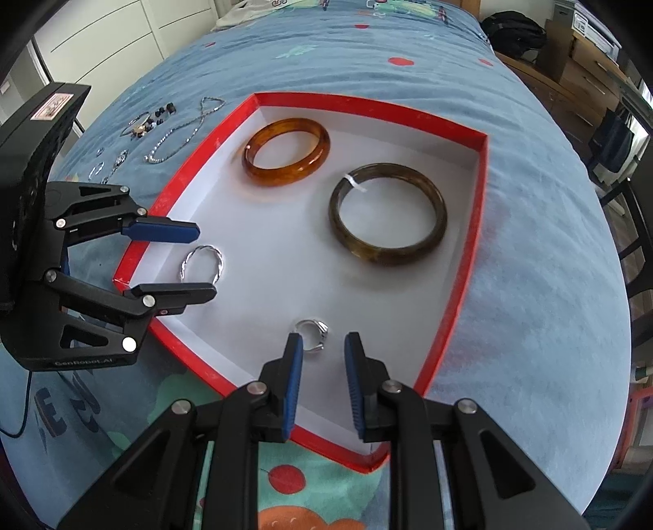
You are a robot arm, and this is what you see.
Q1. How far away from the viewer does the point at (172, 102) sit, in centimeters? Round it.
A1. 27cm

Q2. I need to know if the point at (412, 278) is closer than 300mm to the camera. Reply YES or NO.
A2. YES

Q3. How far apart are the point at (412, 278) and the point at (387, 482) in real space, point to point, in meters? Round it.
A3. 0.11m

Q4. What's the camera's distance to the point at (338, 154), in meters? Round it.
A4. 0.18m

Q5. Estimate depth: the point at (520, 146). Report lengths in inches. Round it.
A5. 7in

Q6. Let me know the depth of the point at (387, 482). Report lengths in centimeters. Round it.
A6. 9cm

